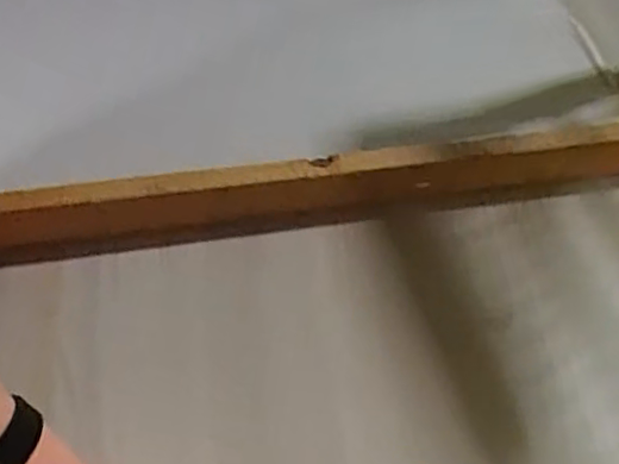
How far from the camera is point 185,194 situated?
1.716ft

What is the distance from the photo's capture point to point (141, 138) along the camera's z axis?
107.3 cm

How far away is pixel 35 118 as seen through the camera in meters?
1.090

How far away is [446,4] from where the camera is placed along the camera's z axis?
0.828 meters

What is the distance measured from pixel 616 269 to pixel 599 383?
10.8 centimetres

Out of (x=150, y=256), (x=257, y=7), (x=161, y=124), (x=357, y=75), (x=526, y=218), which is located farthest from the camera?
(x=161, y=124)

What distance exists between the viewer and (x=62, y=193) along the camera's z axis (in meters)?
0.500

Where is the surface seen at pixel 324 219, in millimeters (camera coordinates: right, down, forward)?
(12, -10, 571)

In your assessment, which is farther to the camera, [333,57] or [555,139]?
[333,57]

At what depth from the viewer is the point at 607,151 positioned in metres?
0.587

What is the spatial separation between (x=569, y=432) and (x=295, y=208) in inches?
10.10

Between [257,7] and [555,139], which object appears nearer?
[555,139]

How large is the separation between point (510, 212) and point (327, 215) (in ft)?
0.500

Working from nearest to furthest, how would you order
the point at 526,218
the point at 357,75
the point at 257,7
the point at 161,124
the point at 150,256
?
the point at 150,256
the point at 526,218
the point at 257,7
the point at 357,75
the point at 161,124

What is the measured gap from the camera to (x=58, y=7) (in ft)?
3.035

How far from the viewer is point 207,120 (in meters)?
0.995

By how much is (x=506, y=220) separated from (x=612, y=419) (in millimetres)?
175

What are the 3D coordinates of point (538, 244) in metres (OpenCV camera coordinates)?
(0.187, 0.010, 0.575)

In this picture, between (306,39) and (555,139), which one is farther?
(306,39)

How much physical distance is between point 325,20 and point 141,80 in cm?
29.4

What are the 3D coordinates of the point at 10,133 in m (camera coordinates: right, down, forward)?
(-0.470, -0.154, 1.121)

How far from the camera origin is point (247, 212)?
0.550 m

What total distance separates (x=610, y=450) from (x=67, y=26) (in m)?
0.819
